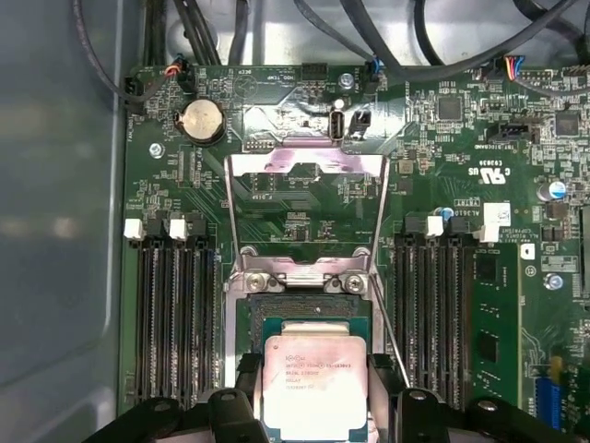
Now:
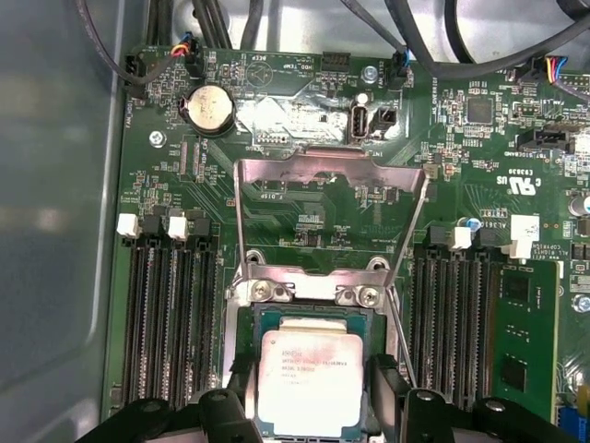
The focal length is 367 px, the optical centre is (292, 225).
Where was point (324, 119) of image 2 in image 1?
[306, 124]
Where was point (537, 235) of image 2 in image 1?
[509, 221]
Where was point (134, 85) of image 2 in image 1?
[133, 103]
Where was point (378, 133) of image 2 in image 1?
[357, 134]
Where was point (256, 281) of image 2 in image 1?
[251, 274]
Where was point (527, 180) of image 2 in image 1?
[497, 170]
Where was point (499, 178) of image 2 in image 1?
[470, 170]
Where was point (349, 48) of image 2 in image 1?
[327, 57]
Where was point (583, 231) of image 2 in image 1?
[551, 214]
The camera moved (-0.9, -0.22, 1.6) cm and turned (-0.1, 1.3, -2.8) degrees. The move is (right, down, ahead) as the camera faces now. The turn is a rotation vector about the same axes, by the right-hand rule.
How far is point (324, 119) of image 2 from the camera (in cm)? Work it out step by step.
Same point in image 1: (306, 124)
Lens distortion: small
Corrected for the turn = (306, 124) rotated by (0.1, -1.3, 2.8) degrees = (303, 124)
Disparity in x = 303 - 324 = -21 px
Pixels from centre = 303 - 292 = 11 px
Depth = (focal length × move right - pixels from centre × move ahead) / disparity = (367 × (-0.9) - 11 × 1.6) / (-21) = (-330.3 - 17.6) / (-21) = -347.9 / (-21) = 16.6 cm
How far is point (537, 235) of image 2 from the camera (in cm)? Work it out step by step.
Same point in image 1: (509, 221)
Lens distortion: small
Corrected for the turn = (509, 221) rotated by (0.1, -1.3, 2.8) degrees = (498, 231)
Disparity in x = 498 - 537 = -39 px
Pixels from centre = 498 - 292 = 206 px
Depth = (focal length × move right - pixels from centre × move ahead) / disparity = (367 × (-0.9) - 206 × 1.6) / (-39) = (-330.3 - 329.6) / (-39) = -659.9 / (-39) = 16.9 cm
